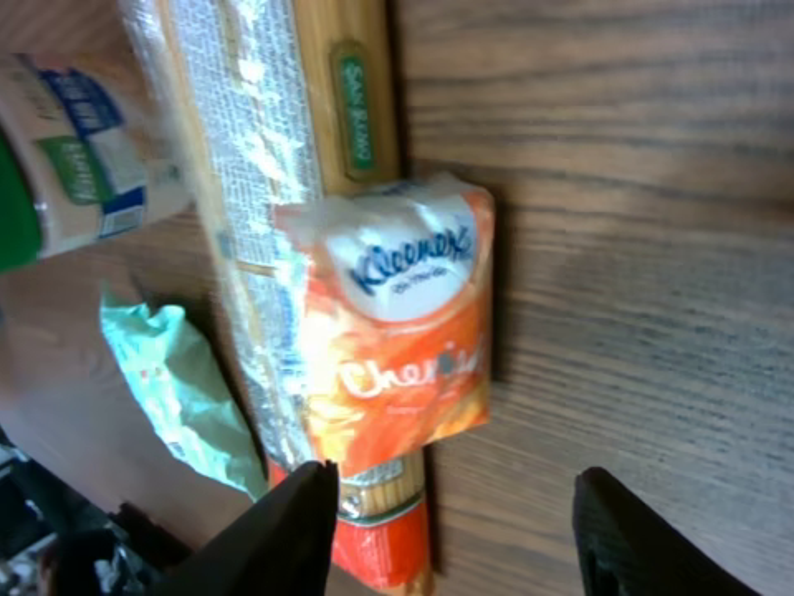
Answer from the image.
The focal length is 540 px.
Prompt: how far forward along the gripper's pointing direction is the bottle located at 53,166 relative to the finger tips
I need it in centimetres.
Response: Approx. 9.5 centimetres.

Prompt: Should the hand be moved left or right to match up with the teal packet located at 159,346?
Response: Left, I think.

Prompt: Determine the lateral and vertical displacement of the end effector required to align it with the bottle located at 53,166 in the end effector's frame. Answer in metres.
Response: It's 0.126 metres left and 0.039 metres up.

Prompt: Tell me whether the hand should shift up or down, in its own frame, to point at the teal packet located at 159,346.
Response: Move down.

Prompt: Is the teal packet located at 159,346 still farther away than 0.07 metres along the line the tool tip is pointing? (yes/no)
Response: Yes.

